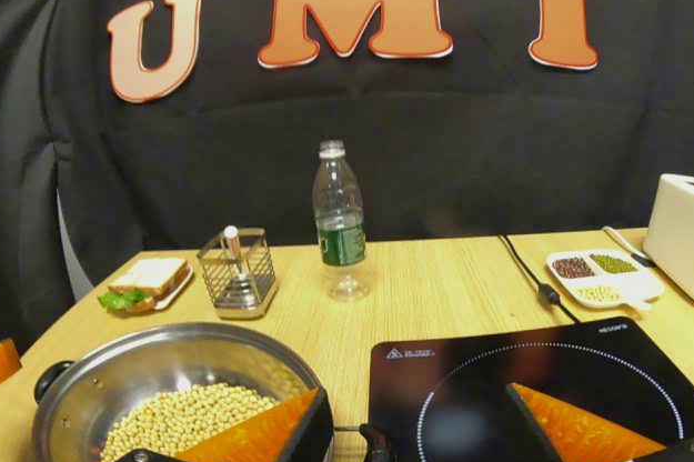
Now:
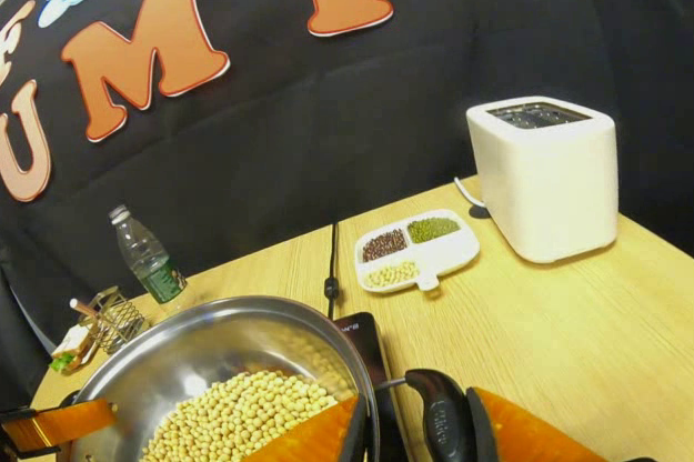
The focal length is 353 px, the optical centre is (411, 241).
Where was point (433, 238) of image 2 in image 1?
[620, 272]
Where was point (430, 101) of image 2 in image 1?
[600, 154]
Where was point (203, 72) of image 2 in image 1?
[423, 46]
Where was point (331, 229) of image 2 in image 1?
[499, 241]
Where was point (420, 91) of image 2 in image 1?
[599, 141]
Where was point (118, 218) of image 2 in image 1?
[329, 152]
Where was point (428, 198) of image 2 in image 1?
[589, 235]
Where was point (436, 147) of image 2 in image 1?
[590, 195]
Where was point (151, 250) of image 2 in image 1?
[352, 203]
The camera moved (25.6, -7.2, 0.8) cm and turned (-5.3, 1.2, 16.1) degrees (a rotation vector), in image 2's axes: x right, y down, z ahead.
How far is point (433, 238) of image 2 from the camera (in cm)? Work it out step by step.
In image 1: (620, 272)
Lens distortion: too large to triangulate
Depth by eye ≈ 43.6 cm
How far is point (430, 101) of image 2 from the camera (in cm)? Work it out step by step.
In image 1: (600, 154)
Lens distortion: too large to triangulate
Depth by eye ≈ 57.8 cm
